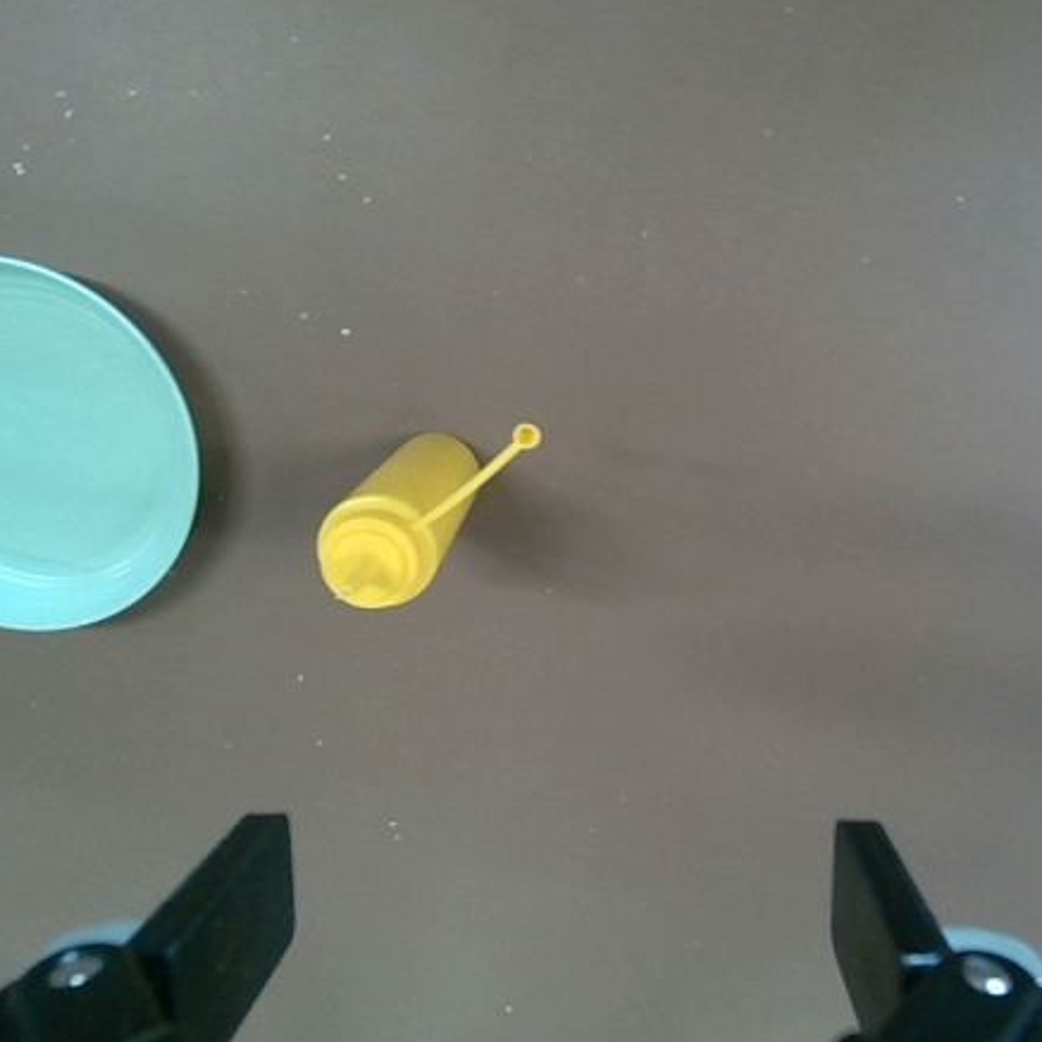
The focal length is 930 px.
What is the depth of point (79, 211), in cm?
46.8
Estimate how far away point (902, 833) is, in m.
0.56
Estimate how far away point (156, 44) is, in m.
0.45
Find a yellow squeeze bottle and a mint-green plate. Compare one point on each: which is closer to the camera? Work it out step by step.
Yellow squeeze bottle: at (385, 537), depth ≈ 35.8 cm
Mint-green plate: at (32, 447), depth ≈ 49.6 cm
Comparison: 35.8 < 49.6
Closer to the camera: yellow squeeze bottle
